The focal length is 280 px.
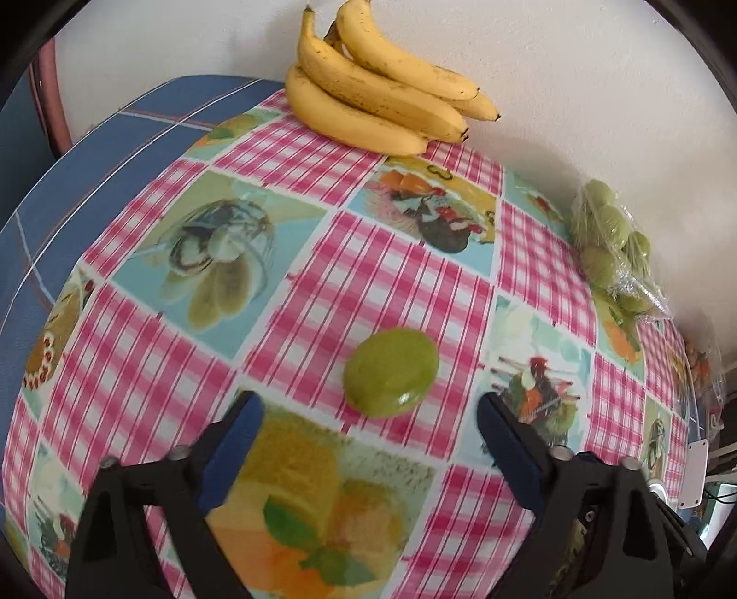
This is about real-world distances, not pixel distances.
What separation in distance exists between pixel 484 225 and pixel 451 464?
0.19 m

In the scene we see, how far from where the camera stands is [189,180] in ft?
0.58

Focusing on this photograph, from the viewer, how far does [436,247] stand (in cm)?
19.2

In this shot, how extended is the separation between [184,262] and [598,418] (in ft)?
1.09

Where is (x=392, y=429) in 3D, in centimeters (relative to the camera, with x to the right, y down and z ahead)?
(1.3, 5.9, 13.9)

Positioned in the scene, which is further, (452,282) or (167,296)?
(452,282)

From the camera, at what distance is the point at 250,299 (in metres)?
0.15

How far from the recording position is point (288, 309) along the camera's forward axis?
15.3 centimetres

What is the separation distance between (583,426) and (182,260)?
12.35 inches

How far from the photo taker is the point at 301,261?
16.6cm

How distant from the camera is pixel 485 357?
0.17 meters

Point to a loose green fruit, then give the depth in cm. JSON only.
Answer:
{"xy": [392, 372], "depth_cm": 11.8}

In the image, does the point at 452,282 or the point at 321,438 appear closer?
the point at 321,438

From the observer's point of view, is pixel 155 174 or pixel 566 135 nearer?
pixel 155 174

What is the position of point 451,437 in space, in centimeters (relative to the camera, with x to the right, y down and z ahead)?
(4.7, 6.7, 14.4)

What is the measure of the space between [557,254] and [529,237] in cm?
4.1

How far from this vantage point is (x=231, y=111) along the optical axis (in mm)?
230

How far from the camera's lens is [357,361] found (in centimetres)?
12.0

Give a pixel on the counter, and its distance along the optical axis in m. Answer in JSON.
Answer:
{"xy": [406, 277], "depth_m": 0.177}
